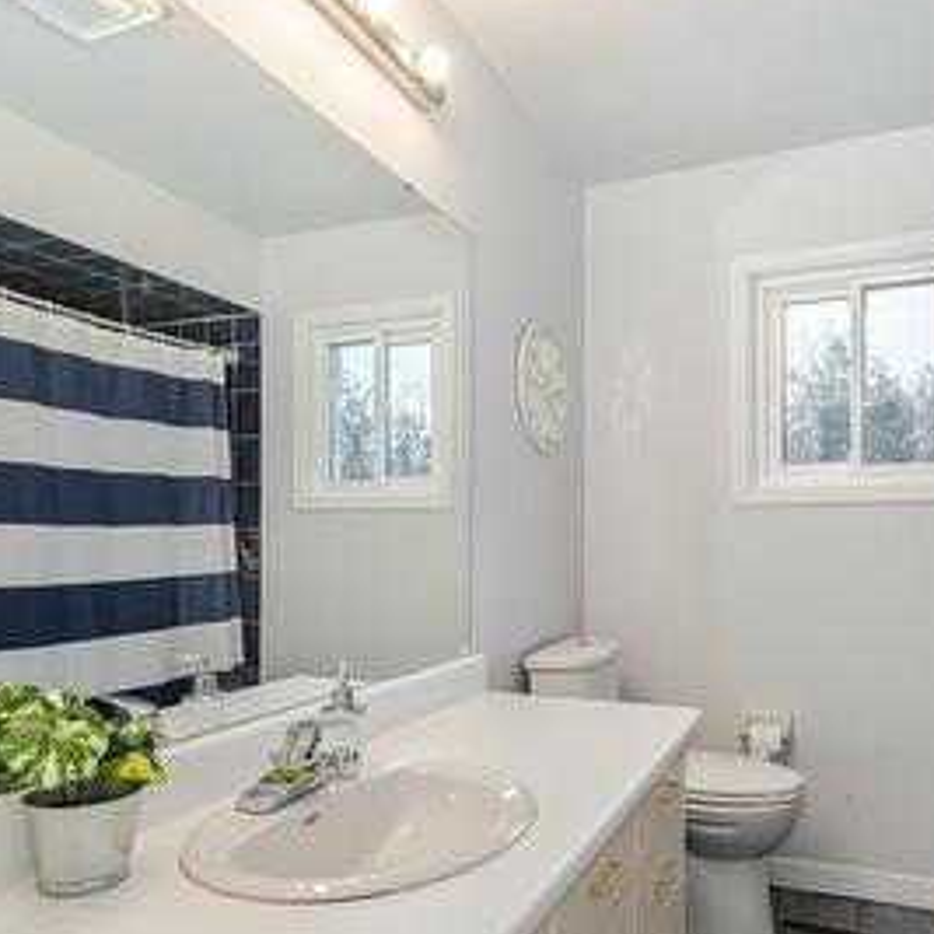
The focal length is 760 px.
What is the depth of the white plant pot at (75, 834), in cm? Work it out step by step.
Edges: (25, 823), (138, 823)
True size: about 12.7 cm
Apparent size = 138 - 25 = 113 px
Depth = focal length * true size / apparent size = 760 * 12.7 / 113 = 85.4 cm
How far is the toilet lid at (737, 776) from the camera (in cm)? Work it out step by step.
Edges: (685, 776), (803, 776)
True size: about 31.9 cm
Apparent size = 803 - 685 = 118 px
Depth = focal length * true size / apparent size = 760 * 31.9 / 118 = 205.5 cm
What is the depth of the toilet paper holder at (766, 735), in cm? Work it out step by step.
Edges: (739, 735), (791, 735)
True size: about 16.2 cm
Apparent size = 791 - 739 = 52 px
Depth = focal length * true size / apparent size = 760 * 16.2 / 52 = 236.8 cm
